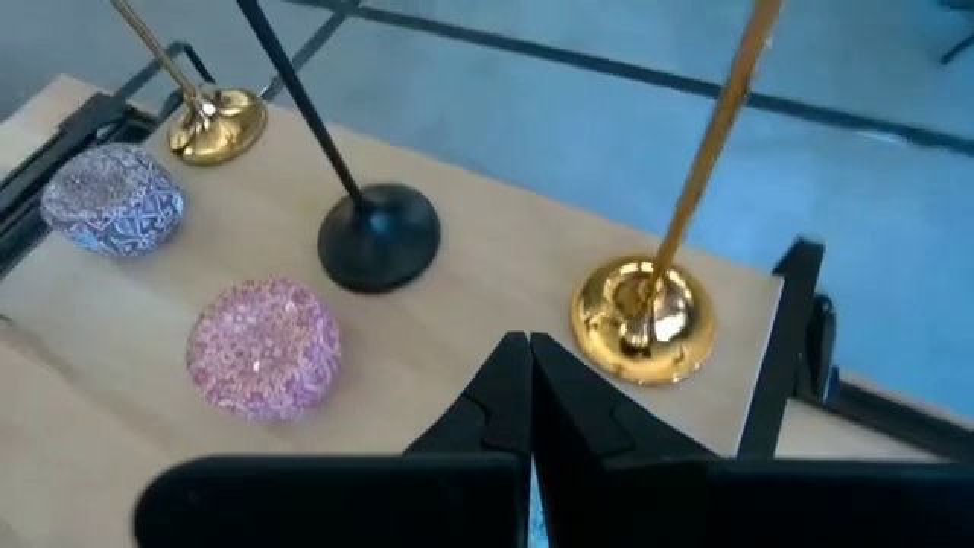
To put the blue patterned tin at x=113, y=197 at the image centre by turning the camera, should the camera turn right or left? left
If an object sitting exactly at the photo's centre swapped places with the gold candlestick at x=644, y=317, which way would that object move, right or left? right
